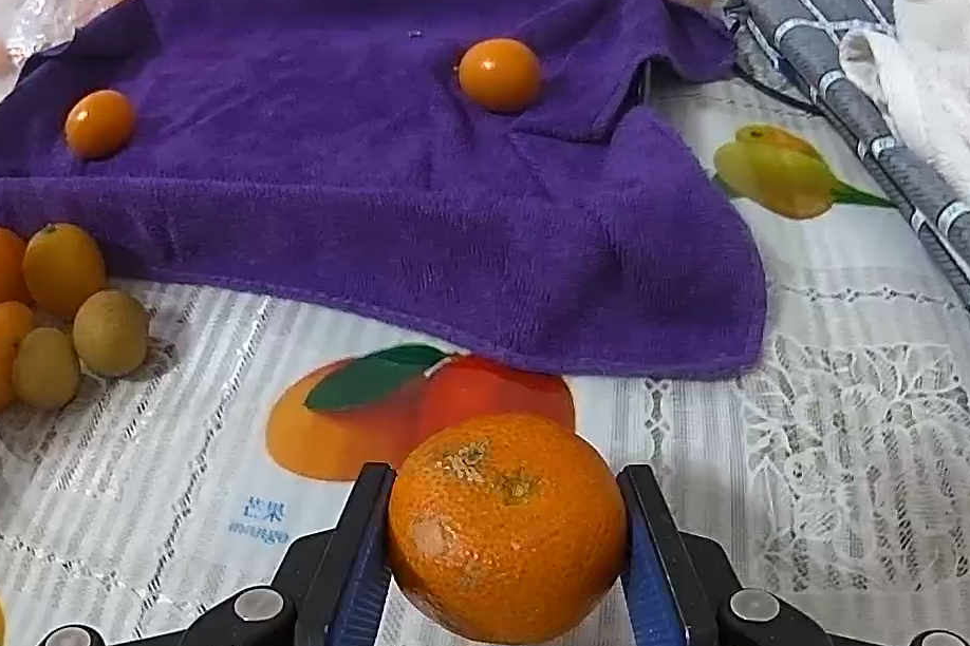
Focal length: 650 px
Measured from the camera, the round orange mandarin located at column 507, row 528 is 9.3 centimetres away.
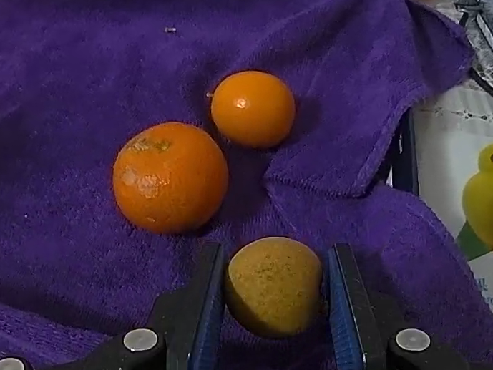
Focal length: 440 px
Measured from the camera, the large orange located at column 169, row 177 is 14.0 centimetres away.
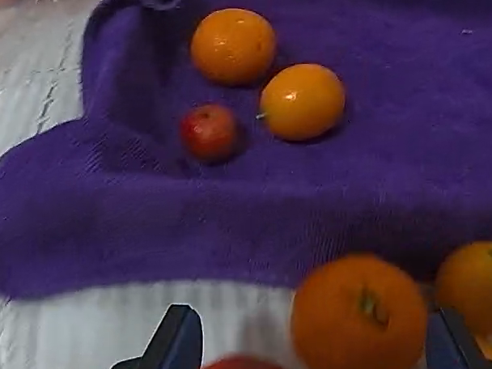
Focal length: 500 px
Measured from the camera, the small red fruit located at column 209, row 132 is 18.5 centimetres away.
